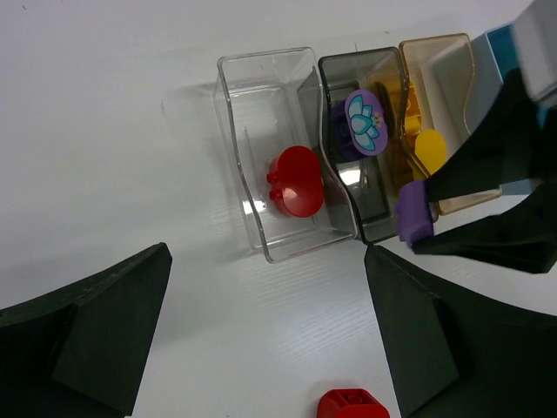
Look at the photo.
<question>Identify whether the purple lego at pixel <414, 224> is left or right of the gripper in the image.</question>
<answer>Right.</answer>
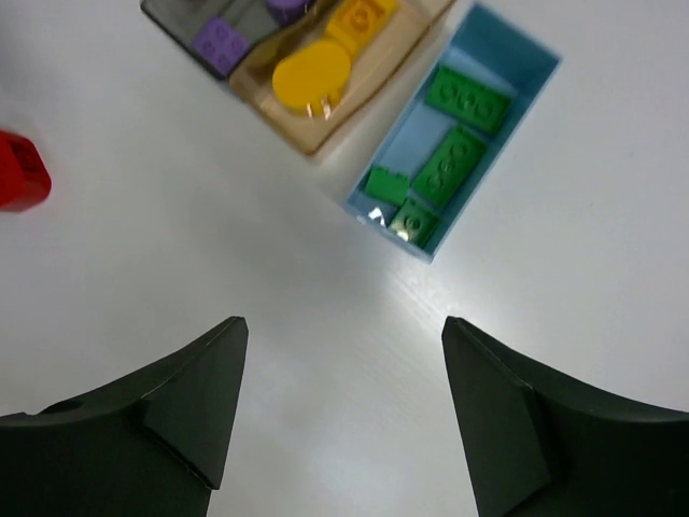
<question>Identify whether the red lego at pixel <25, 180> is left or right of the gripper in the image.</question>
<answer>Left.</answer>
